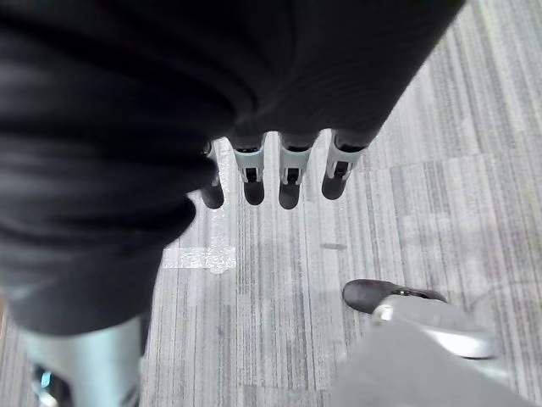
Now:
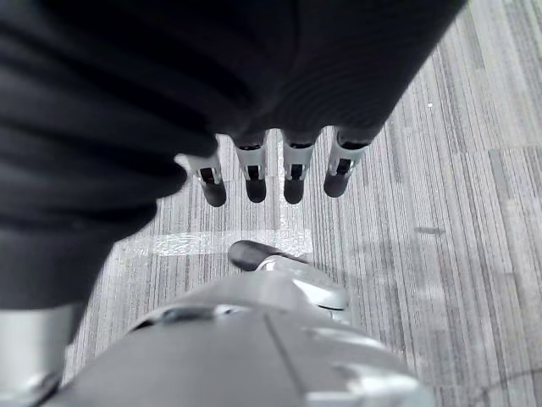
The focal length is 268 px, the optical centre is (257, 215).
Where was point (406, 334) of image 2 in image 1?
[309, 342]
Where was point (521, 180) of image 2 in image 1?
[419, 196]
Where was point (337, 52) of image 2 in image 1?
on the gripper
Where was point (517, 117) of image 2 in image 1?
[421, 132]
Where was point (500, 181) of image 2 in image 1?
[400, 198]
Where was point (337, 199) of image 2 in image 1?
[258, 217]
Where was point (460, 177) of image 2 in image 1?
[362, 195]
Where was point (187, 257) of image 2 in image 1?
hidden
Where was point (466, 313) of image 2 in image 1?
[361, 324]
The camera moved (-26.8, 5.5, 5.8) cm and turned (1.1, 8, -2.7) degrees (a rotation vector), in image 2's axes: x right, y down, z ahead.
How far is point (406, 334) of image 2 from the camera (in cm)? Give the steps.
Match in image 1: (309, 342)
Lens distortion: small
Corrected for the turn = (309, 342) rotated by (-1.1, -8, 2.7) degrees = (265, 348)
Parallax in x = 265 - 406 = -141 px
Pixels from centre = 265 - 257 = 8 px
Depth = (focal length * move right - pixels from centre * move ahead) / parallax = (268 * (-26.8) - 8 * 5.8) / (-141) = (-7182.4 - 46.4) / (-141) = -7228.8 / (-141) = 51.3 cm
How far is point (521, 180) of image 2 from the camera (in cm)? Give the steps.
Match in image 1: (419, 196)
Lens distortion: small
Corrected for the turn = (419, 196) rotated by (-1.1, -8, 2.7) degrees = (372, 209)
Parallax in x = 372 - 521 = -149 px
Pixels from centre = 372 - 257 = 115 px
Depth = (focal length * move right - pixels from centre * move ahead) / parallax = (268 * (-26.8) - 115 * 5.8) / (-149) = (-7182.4 - 667) / (-149) = -7849.4 / (-149) = 52.7 cm
